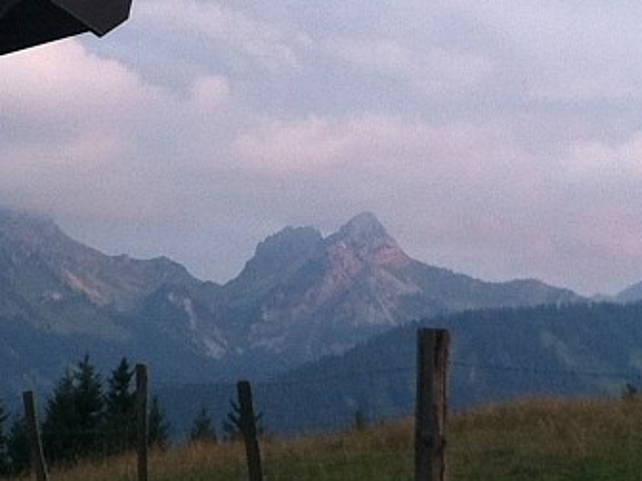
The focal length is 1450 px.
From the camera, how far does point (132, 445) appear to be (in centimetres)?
2847

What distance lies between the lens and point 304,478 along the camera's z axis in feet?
66.7

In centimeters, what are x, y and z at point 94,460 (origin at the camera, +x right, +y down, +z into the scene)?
(-401, 390, 2583)

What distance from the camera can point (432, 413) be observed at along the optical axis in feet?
46.1

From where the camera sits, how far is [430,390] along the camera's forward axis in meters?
14.0

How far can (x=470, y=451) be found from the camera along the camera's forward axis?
22.1m

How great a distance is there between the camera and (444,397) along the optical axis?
1402 cm

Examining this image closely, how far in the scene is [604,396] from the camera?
28.6 m

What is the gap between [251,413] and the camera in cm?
1652

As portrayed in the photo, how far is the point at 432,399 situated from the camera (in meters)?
14.0

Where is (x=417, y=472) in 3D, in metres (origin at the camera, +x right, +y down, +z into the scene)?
(0.92, 2.20, 13.87)
